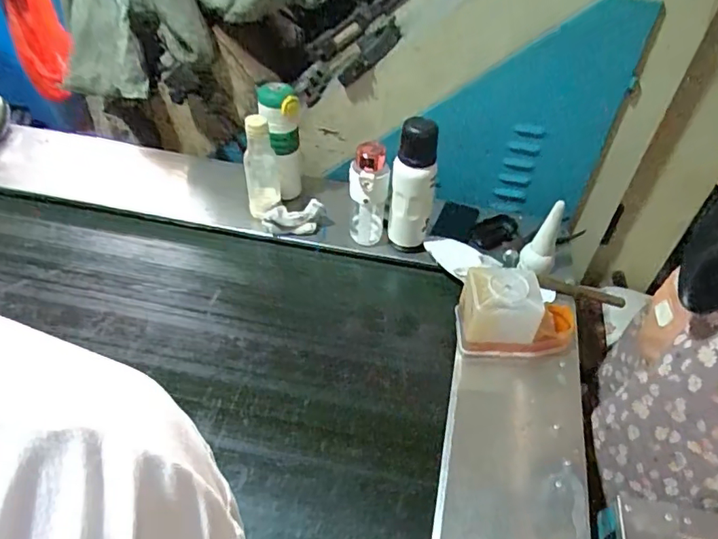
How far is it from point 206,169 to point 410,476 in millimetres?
781

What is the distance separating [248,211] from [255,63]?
464 mm

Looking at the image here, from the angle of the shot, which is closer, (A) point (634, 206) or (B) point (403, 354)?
(B) point (403, 354)

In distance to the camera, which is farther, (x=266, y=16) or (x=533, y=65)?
(x=266, y=16)

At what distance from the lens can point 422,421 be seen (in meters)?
0.80

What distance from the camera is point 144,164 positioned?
1.26 metres

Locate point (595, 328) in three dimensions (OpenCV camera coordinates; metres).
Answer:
(0.618, 0.158, 1.329)

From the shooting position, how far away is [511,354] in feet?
2.92

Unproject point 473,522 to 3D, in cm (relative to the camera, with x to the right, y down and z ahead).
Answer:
(16.3, 35.7, 69.9)

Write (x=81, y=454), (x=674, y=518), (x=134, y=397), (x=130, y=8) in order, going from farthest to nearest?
(x=130, y=8)
(x=674, y=518)
(x=134, y=397)
(x=81, y=454)

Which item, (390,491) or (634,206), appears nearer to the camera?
(390,491)

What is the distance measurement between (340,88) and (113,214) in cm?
54.5

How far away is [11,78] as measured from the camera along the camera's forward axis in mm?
2237

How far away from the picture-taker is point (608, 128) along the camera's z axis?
3.838 ft

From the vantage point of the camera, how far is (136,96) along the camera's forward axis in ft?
4.70

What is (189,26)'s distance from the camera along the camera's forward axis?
50.11 inches

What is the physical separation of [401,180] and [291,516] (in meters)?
0.57

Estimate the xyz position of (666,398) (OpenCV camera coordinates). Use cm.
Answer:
(44.8, 18.9, 72.5)

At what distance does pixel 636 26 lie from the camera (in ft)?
3.37

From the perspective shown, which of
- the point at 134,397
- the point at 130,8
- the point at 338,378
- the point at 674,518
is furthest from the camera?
the point at 130,8

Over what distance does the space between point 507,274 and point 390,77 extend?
545 mm

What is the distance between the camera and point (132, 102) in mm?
1470

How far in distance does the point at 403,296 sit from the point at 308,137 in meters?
0.51
